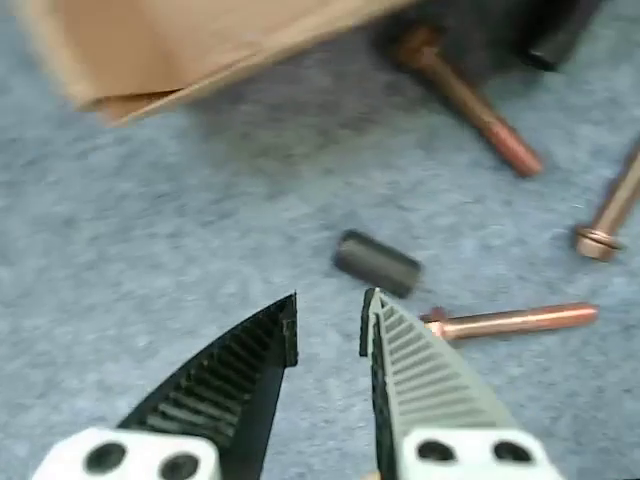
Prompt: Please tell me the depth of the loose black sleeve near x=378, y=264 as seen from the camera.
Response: 17.4 cm

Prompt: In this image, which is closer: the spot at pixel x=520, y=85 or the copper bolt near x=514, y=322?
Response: The spot at pixel x=520, y=85

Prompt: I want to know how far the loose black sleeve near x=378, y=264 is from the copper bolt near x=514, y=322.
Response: 6.5 cm

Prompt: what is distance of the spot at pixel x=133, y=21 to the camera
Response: 14.2 cm

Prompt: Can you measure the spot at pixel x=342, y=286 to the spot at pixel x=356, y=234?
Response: 2.6 cm

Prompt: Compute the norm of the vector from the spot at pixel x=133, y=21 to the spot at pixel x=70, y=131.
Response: 5.5 cm

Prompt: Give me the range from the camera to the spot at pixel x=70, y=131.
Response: 17.2 cm

